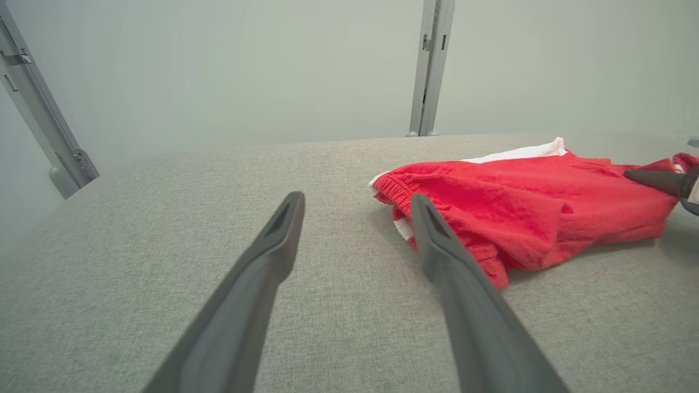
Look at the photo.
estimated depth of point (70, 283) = 211 mm.
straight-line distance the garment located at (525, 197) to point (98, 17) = 906 mm.
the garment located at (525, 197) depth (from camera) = 217 mm.
